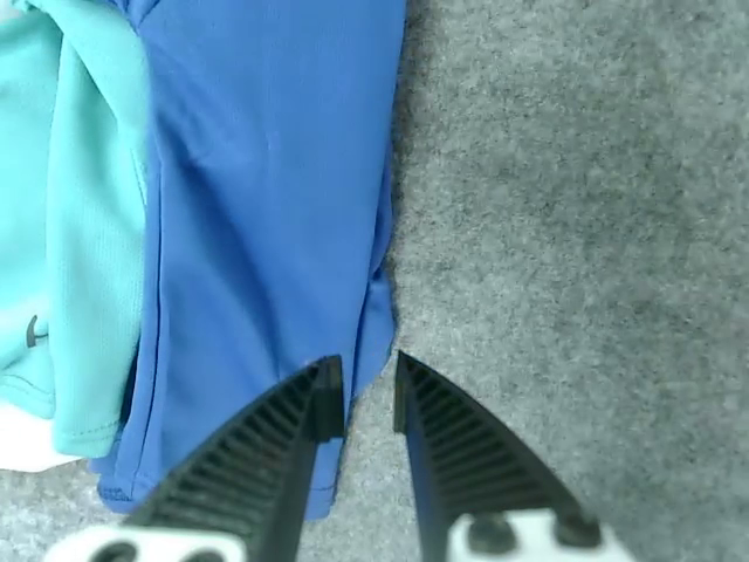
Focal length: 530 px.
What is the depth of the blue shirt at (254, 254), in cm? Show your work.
Actual span ~ 8.9 cm
Edges: (145, 251), (383, 259)
Span in pixels = sqrt((383 - 145)**2 + (259 - 251)**2) = 238 px
Depth = focal length * actual span / span in pixels = 530 * 8.9 / 238 = 19.8 cm
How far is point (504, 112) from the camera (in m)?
0.23
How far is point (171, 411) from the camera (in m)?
0.20
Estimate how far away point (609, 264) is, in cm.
23.6
